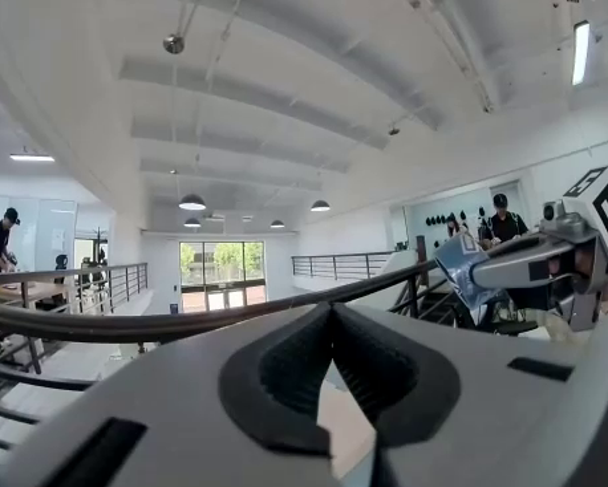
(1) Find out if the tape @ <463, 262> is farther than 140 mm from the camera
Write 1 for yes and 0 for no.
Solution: 1
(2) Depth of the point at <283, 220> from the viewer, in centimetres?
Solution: 681.9 cm.
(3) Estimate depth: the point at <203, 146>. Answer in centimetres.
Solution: 361.6 cm.
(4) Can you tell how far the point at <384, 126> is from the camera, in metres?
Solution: 3.624 m.
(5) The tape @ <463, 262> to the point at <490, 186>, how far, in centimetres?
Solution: 593.4 cm.
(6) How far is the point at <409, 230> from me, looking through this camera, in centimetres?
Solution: 567.2 cm.
